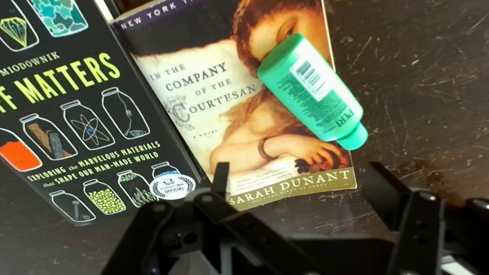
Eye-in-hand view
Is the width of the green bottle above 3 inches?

No

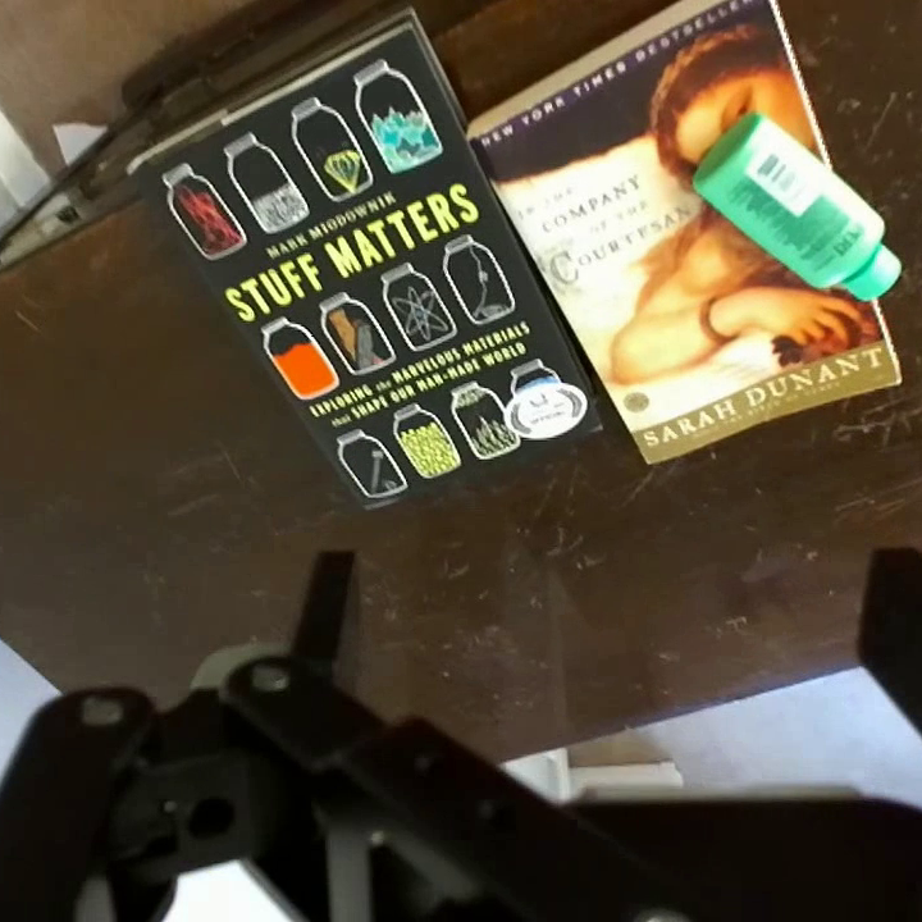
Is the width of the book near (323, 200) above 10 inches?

No

